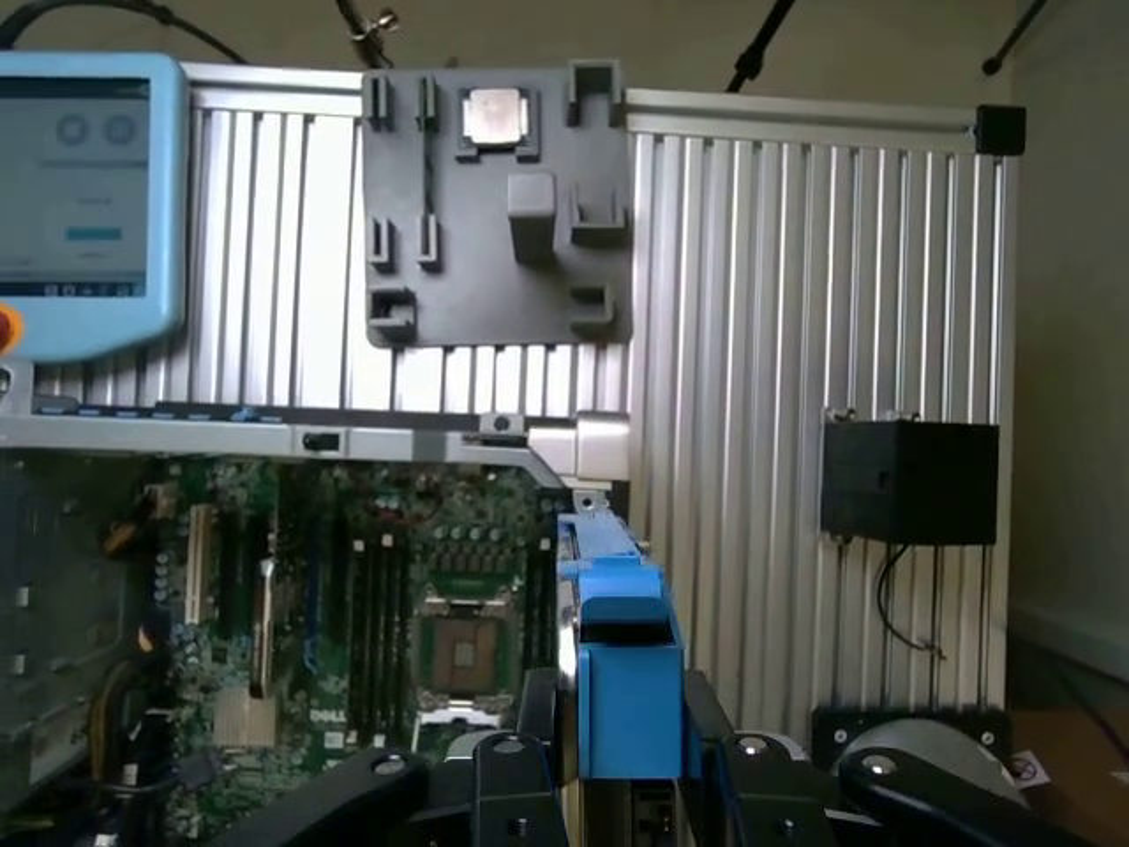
**Question:** Which way should the motherboard at <355, 604> be pushed to move it toward the middle of the photo, right or left?
a. left
b. right
**Answer:** b

**Question:** Is the part of the motherboard at <355, 604> lost if only the right half of the frame is kept?
a. yes
b. no
**Answer:** a

